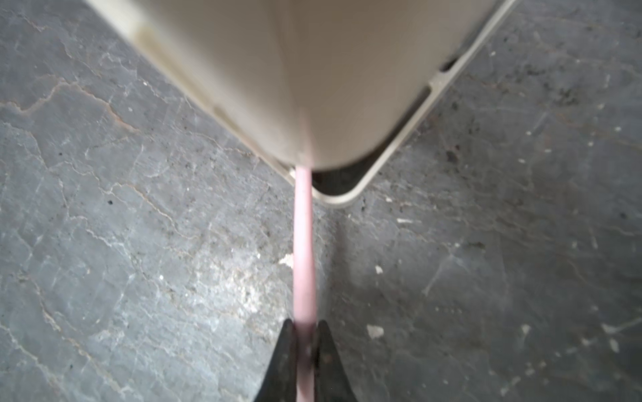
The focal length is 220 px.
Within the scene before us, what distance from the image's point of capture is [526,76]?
111mm

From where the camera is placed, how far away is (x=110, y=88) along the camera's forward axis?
153mm

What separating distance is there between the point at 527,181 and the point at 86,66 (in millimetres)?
277

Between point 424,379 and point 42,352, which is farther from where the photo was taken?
point 42,352

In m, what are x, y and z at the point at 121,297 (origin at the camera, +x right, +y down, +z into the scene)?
(-0.112, 0.054, 0.135)

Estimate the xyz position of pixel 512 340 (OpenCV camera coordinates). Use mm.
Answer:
(91, 58, 100)

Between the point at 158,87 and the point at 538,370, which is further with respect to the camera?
the point at 158,87

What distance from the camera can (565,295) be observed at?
0.324 ft

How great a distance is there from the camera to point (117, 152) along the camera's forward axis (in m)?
0.146

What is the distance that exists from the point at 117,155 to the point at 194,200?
0.063 m

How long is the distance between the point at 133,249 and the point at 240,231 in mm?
70

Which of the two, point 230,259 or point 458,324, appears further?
point 230,259

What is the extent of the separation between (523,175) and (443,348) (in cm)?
8.5

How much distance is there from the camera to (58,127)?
0.515 feet

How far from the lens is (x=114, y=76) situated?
0.153 metres

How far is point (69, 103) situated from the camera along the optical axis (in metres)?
0.157

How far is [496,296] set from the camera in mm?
103

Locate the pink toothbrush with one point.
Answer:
(304, 243)
